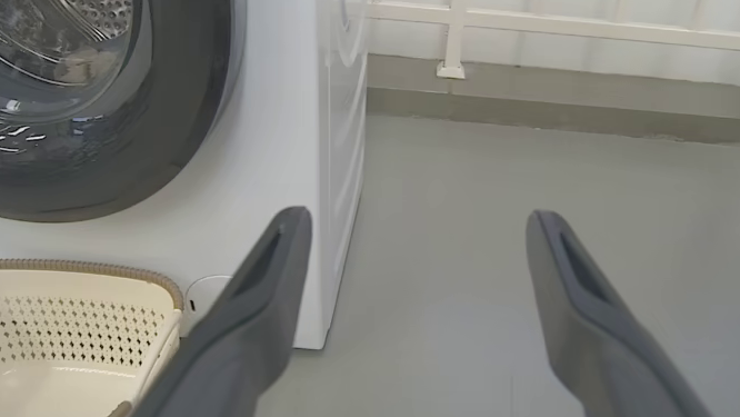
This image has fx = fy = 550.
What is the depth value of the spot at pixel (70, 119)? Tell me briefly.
Close to 0.506 m.
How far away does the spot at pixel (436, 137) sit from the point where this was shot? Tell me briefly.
About 1.152 m from the camera.
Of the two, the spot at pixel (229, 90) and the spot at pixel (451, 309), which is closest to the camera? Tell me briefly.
The spot at pixel (229, 90), it seems.
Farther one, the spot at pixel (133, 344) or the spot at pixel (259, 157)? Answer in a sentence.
The spot at pixel (133, 344) is more distant.
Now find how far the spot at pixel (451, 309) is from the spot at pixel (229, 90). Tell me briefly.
0.428 m
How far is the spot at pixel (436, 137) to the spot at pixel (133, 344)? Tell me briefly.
Roughly 0.718 m in a straight line.
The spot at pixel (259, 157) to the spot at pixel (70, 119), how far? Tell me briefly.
Roughly 0.177 m in a straight line.
